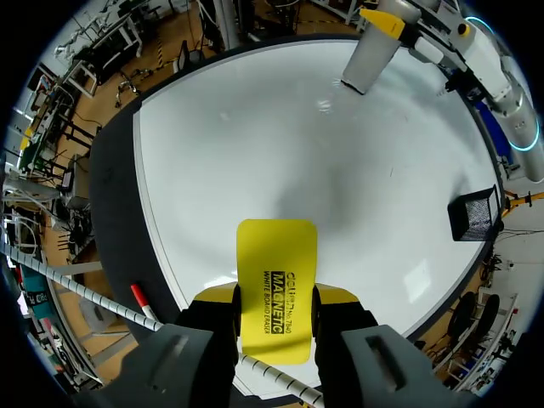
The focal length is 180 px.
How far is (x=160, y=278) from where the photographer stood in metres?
0.200

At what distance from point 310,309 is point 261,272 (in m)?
0.038

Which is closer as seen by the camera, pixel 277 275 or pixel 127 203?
pixel 277 275

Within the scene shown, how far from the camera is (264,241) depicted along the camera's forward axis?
10.1cm

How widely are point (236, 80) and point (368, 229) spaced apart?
298 mm

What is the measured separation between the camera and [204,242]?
204 millimetres

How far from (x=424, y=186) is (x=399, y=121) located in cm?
11.8

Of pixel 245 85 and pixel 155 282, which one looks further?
pixel 245 85

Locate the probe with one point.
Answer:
(371, 52)

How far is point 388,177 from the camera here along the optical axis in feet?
0.703

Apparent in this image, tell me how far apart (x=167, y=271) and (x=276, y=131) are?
0.238m

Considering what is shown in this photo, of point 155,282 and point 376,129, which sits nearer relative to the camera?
point 155,282

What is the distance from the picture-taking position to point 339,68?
0.238 m

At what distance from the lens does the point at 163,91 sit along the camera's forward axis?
0.767 ft

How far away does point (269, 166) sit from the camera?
0.705 ft

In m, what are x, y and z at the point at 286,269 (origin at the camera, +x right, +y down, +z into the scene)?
(0.006, 0.035, 0.100)

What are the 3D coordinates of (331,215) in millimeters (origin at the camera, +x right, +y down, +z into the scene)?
(67, 9, 208)

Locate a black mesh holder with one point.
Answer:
(474,213)

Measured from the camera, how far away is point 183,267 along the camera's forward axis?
200 mm
